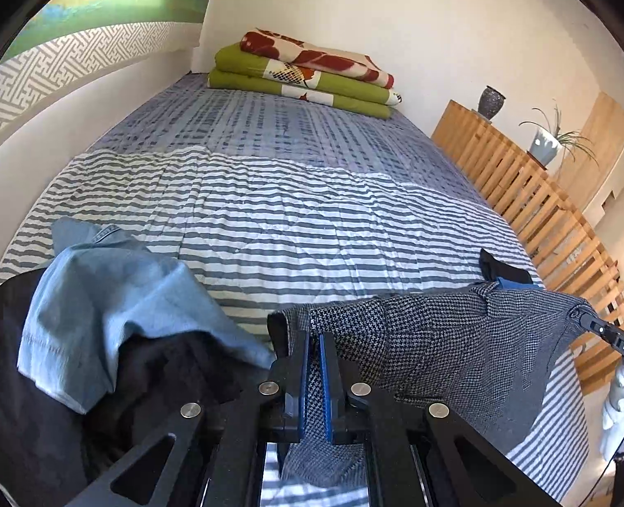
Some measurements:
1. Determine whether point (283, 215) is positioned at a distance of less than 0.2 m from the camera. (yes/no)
no
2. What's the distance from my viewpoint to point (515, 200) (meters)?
0.725 m from the camera.
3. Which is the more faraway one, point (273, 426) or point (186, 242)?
Point (186, 242), I'd say.
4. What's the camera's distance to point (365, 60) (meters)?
Depth: 1.094 m.
